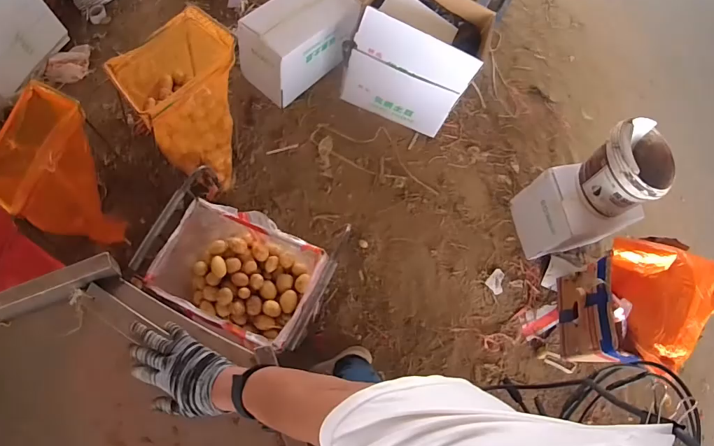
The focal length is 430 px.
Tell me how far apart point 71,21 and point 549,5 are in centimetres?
249.7

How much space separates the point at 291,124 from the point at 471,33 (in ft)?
2.342

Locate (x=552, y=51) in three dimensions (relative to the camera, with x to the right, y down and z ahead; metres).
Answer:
(1.007, -0.860, 1.906)

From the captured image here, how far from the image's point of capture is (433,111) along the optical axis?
1.422 meters

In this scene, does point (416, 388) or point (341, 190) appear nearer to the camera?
point (416, 388)

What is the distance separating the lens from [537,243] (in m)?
1.377

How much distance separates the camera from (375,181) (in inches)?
58.89

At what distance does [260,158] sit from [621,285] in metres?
1.232

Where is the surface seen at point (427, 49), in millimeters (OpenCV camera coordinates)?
(205, -508, 1177)

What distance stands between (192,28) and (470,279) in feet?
3.842

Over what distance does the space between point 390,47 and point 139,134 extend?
95.4cm

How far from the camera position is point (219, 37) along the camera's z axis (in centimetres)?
93.3

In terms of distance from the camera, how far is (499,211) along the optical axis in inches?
60.27

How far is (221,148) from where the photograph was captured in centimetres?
126.6

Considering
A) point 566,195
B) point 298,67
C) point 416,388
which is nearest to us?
point 416,388

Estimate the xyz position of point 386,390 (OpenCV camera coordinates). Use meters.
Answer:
(0.019, 0.120, 0.288)

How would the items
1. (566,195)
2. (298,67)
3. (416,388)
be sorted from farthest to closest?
(298,67), (566,195), (416,388)

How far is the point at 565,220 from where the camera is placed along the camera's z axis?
1246 mm

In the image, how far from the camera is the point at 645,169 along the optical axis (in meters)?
1.107

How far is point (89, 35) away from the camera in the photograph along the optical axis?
1520mm

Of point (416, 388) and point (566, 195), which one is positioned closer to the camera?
point (416, 388)

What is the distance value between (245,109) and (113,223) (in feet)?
2.117
